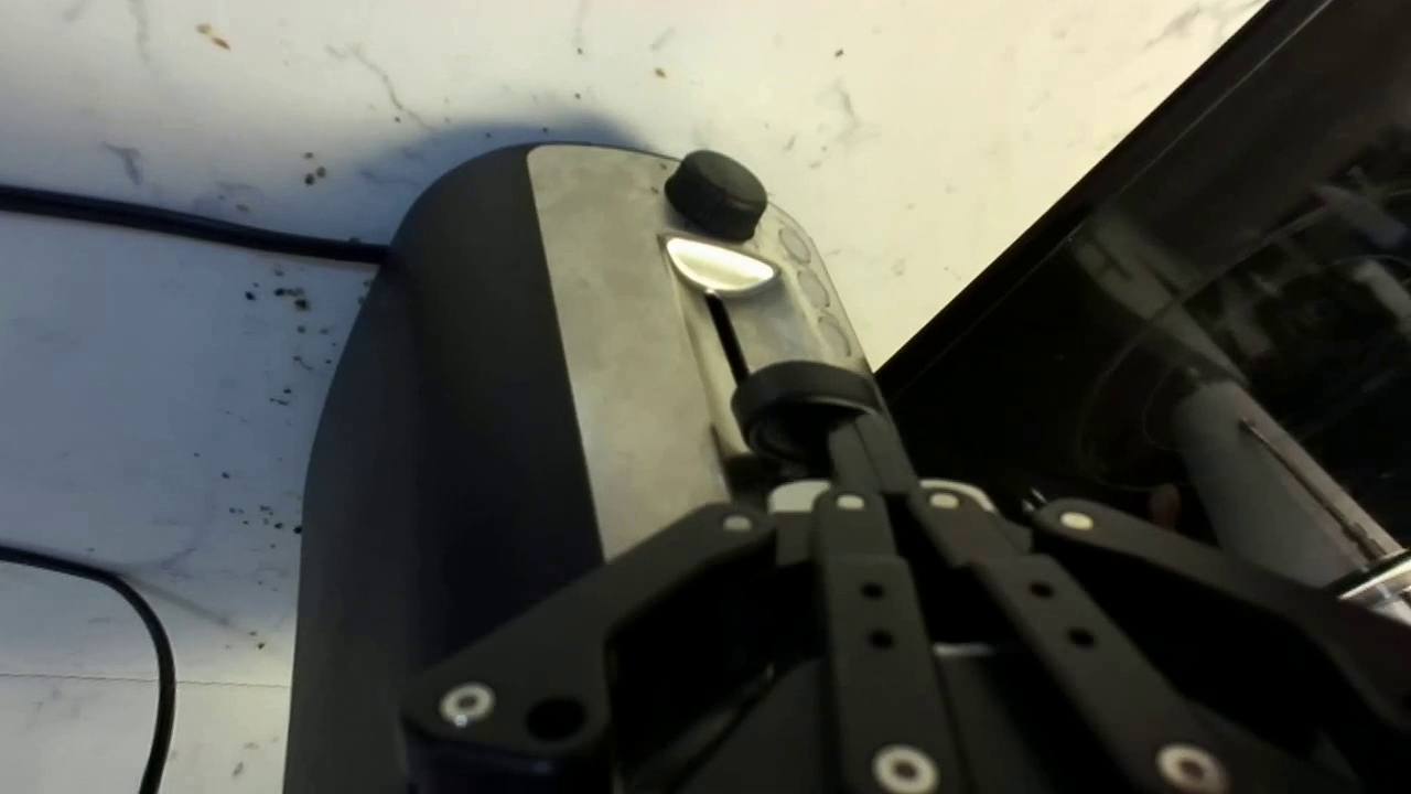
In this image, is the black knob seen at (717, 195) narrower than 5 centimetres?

yes

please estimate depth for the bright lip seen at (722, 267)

22.1 centimetres

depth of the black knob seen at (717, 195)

22.4 centimetres

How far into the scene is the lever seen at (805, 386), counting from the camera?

17.5 centimetres

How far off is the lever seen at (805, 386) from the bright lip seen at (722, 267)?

5.9 centimetres

